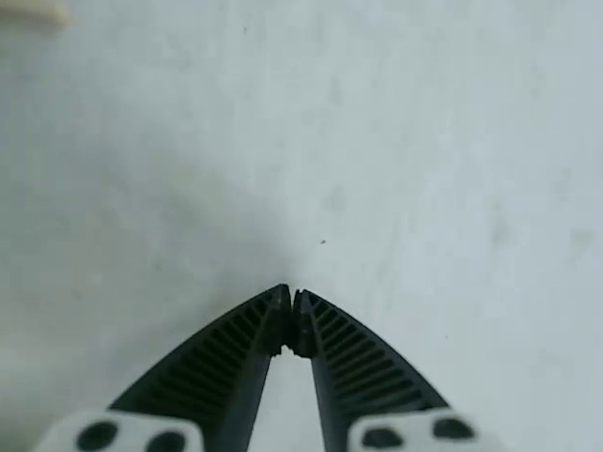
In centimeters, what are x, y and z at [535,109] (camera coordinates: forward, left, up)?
(17.0, -9.2, 4.6)

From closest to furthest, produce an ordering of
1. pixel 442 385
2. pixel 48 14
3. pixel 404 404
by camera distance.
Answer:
pixel 404 404
pixel 48 14
pixel 442 385

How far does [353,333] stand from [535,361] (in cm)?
12.3

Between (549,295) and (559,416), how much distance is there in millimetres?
58

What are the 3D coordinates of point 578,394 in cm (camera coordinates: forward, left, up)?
(19.4, -12.6, -7.6)

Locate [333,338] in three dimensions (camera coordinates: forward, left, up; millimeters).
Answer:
(104, -8, -27)

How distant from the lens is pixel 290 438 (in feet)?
0.515

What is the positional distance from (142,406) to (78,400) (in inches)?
2.67

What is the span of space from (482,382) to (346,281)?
77 mm

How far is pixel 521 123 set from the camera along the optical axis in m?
0.169

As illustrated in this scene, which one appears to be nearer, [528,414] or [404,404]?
[404,404]

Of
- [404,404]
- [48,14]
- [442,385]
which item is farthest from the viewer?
[442,385]

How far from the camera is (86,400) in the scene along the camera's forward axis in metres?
0.137

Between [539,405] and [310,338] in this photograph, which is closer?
[310,338]

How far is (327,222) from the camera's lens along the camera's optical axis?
0.496 feet

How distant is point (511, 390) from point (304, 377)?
93 mm

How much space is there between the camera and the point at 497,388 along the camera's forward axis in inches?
7.11

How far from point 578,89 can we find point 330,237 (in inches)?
4.67

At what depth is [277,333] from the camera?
0.117 m

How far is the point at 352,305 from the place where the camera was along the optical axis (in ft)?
0.518

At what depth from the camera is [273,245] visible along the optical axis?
14.7 centimetres

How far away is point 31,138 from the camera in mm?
123
